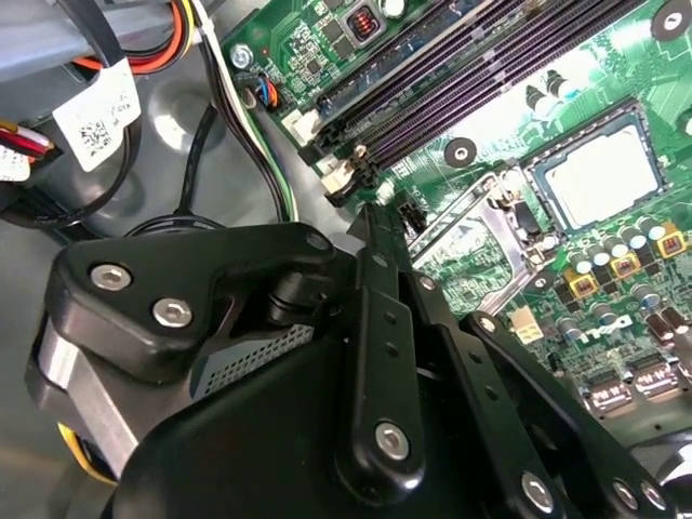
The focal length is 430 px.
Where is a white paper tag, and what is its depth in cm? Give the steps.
Location: (92, 119)
Endpoints: (84, 89), (123, 136)
Size in the image = sqrt((123 - 84)^2 + (136 - 89)^2) = 61 px
Physical size ≈ 1.2 cm
Distance from the camera = focal length * physical size / size in the image = 430 * 1.2 / 61 = 8.5 cm
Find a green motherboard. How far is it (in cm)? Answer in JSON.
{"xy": [566, 172], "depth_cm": 15.8}
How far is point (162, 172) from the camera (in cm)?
18.1
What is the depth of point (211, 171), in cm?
17.9
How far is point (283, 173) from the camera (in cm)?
16.6
